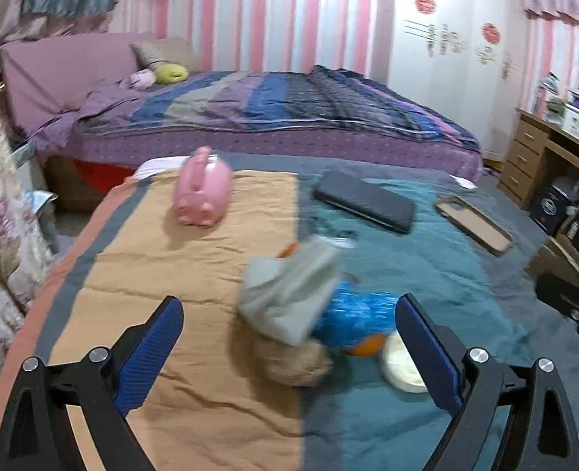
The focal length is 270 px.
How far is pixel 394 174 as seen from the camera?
477 mm

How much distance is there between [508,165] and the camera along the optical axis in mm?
1720

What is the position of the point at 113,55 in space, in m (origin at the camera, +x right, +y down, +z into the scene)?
(-1.363, -1.370, 1.461)

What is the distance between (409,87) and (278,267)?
2.369m

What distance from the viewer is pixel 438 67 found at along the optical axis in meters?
1.784

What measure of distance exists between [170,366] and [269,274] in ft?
0.355

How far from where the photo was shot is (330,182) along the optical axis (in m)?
0.408

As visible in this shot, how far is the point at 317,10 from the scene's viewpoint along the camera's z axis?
2.006 metres

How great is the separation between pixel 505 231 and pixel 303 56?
2653 millimetres

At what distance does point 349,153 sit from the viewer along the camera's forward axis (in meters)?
0.917

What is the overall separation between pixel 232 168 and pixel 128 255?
0.237 meters

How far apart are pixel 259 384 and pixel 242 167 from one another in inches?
13.93

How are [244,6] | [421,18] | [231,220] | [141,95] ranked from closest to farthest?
[231,220] < [141,95] < [421,18] < [244,6]

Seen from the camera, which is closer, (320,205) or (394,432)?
(394,432)

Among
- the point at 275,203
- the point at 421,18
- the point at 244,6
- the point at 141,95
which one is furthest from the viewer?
the point at 244,6

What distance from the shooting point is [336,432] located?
0.157 metres

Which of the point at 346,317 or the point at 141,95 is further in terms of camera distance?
the point at 141,95

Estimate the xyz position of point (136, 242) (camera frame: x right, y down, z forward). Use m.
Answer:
(-0.185, 0.010, 0.296)

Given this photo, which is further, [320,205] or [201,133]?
[201,133]

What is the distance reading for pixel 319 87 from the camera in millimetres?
1334

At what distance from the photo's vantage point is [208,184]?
31.1cm

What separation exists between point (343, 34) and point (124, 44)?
2.046 m

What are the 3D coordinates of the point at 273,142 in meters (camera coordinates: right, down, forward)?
(-0.053, -0.314, 0.894)
